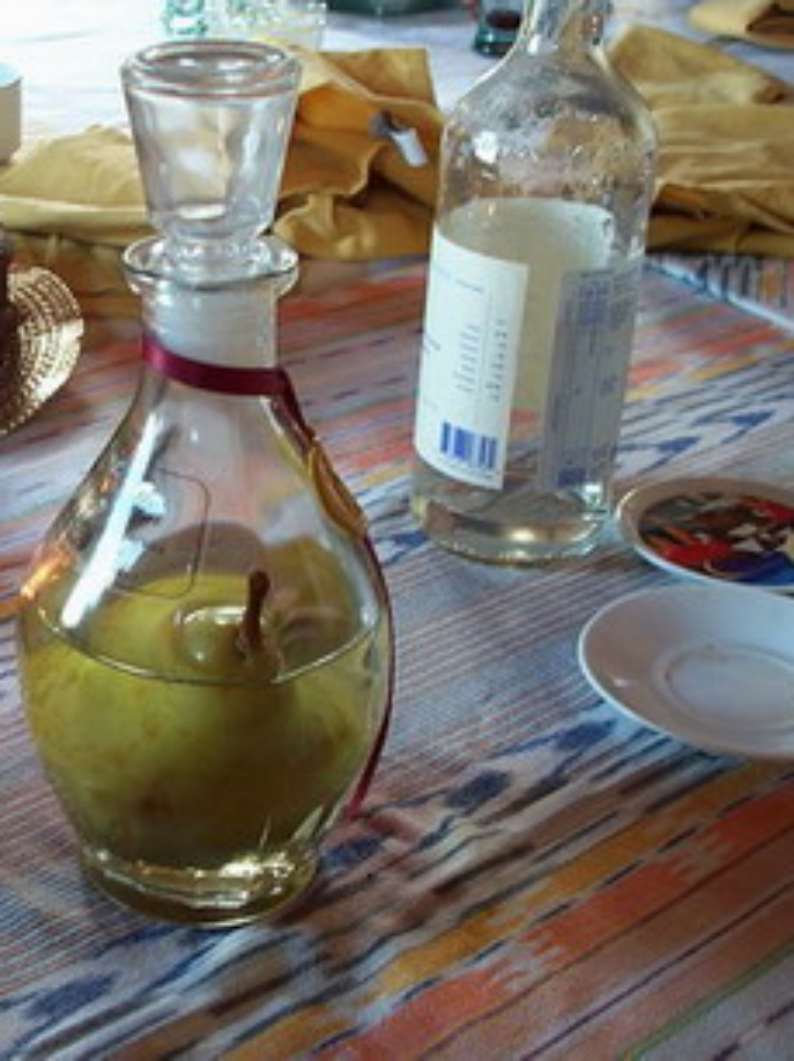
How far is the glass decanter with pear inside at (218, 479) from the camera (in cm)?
50.3
